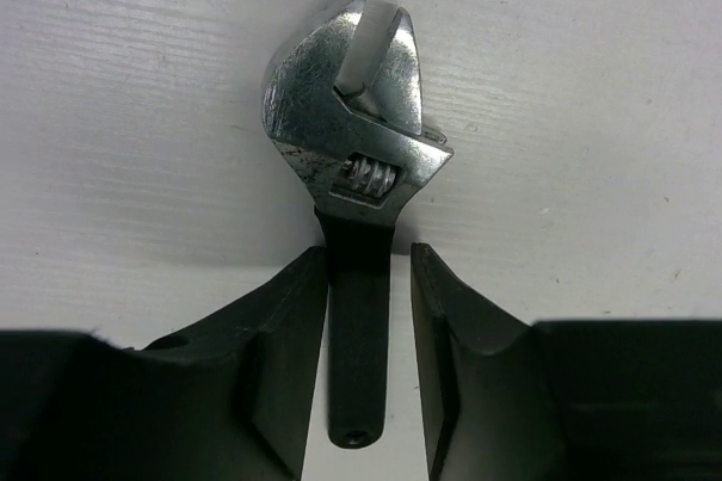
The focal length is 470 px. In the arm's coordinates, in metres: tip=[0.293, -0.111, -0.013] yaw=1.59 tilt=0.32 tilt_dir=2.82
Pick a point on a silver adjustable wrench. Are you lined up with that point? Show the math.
Silver adjustable wrench: at (362, 152)
Going straight down, the gripper lands at: (366, 252)
Offset right in the picture ≈ 0.000 m
Offset up in the picture ≈ 0.045 m
Picture right, in the arm's axes = (cos(yaw), sin(yaw)) = (cos(1.59), sin(1.59)) = (-0.019, 1.000)
Picture up, in the arm's axes = (-sin(yaw), cos(yaw)) = (-1.000, -0.019)
Move = offset right · picture right + offset up · picture up = 0.000 · (-0.019, 1.000) + 0.045 · (-1.000, -0.019) = (-0.045, -0.001) m
New position = tip + move = (0.293, -0.111) + (-0.045, -0.001) = (0.248, -0.112) m
Distance to move = √((-0.045)² + (-0.001)²) = 0.045 m
Lined up (within 0.02 m)? 0.045 ≥ 0.02, so no
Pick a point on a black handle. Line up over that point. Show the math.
Black handle: at (359, 247)
Going straight down, the gripper lands at: (366, 252)
Offset right in the picture ≈ -0.002 m
Offset up in the picture ≈ 0.014 m
Picture right, in the arm's axes = (cos(yaw), sin(yaw)) = (cos(1.59), sin(1.59)) = (-0.019, 1.000)
Picture up, in the arm's axes = (-sin(yaw), cos(yaw)) = (-1.000, -0.019)
Move = offset right · picture right + offset up · picture up = -0.002 · (-0.019, 1.000) + 0.014 · (-1.000, -0.019) = (-0.014, -0.002) m
New position = tip + move = (0.293, -0.111) + (-0.014, -0.002) = (0.279, -0.113) m
Distance to move = √((-0.014)² + (-0.002)²) = 0.014 m
Lined up before the move (within 0.02 m)? 0.014 < 0.02, so yes
